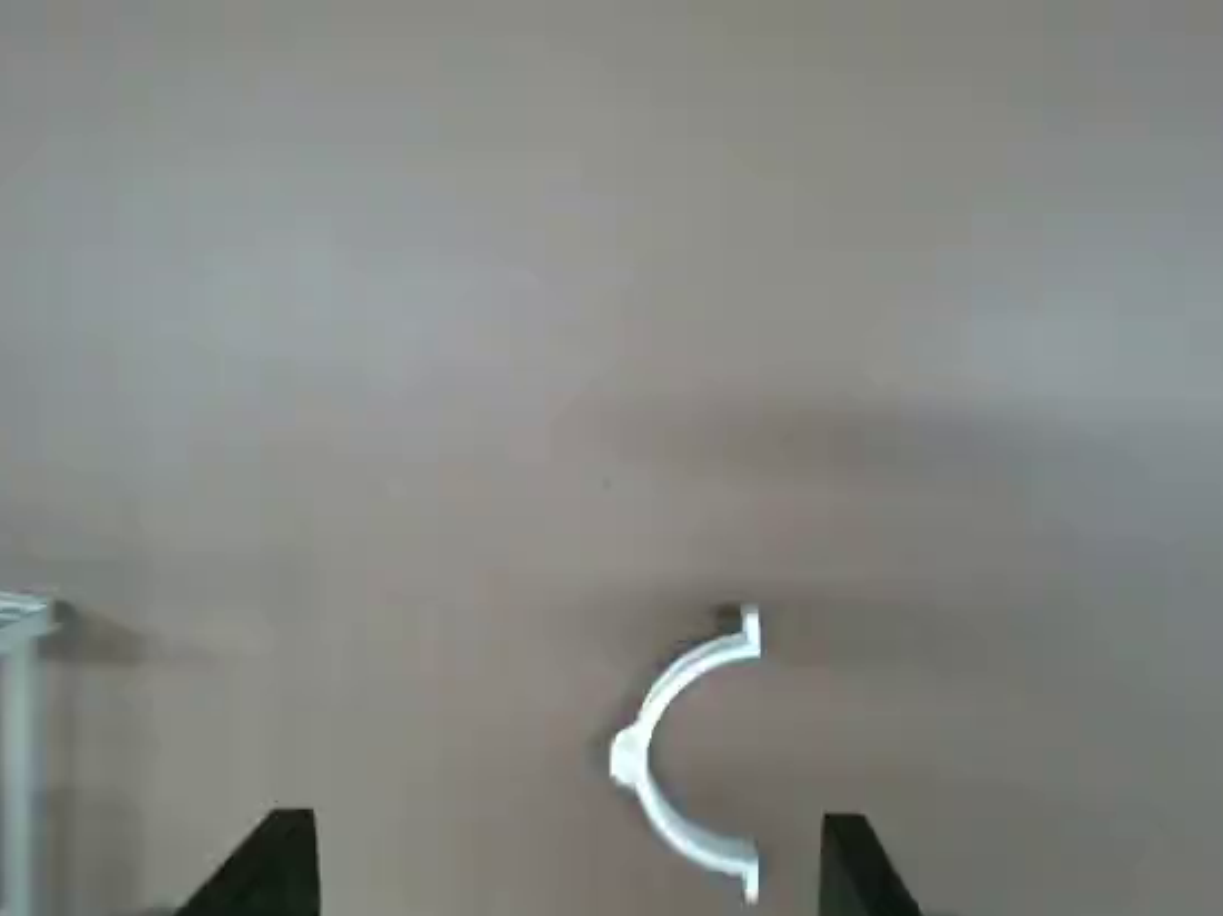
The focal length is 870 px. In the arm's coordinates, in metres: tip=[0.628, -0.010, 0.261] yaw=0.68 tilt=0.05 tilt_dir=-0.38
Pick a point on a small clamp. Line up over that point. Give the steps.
Small clamp: pixel (632, 757)
Going straight down, the gripper lands at: (598, 560)
Error right in the picture ≈ 0.016 m
Error up in the picture ≈ -0.098 m
Picture right, in the arm's axes = (cos(yaw), sin(yaw)) = (cos(0.68), sin(0.68)) = (0.778, 0.629)
Picture up, in the arm's axes = (-sin(yaw), cos(yaw)) = (-0.629, 0.778)
Move = error right · picture right + error up · picture up = 0.016 · (0.778, 0.629) + (-0.098) · (-0.629, 0.778) = (0.074, -0.066) m
Goal = tip + move = (0.628, -0.010) + (0.074, -0.066) = (0.702, -0.076) m
Length of the move = √(0.074² + (-0.066)²) = 0.099 m
Already lined up (within 0.02 m)? 0.099 ≥ 0.02, so no
